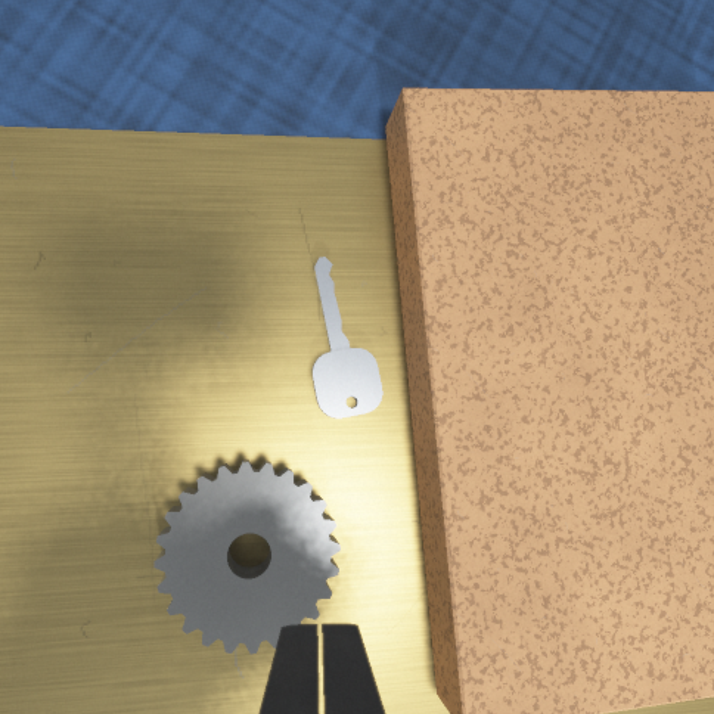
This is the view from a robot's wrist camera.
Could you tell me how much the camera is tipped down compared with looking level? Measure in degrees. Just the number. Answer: 77
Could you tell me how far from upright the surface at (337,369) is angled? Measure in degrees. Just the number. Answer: 90
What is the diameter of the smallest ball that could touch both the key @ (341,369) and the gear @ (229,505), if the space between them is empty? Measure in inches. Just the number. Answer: 0.8
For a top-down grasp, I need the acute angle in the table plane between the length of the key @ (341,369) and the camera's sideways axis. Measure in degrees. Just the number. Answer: 78
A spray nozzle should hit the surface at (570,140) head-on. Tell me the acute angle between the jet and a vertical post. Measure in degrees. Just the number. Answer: 0
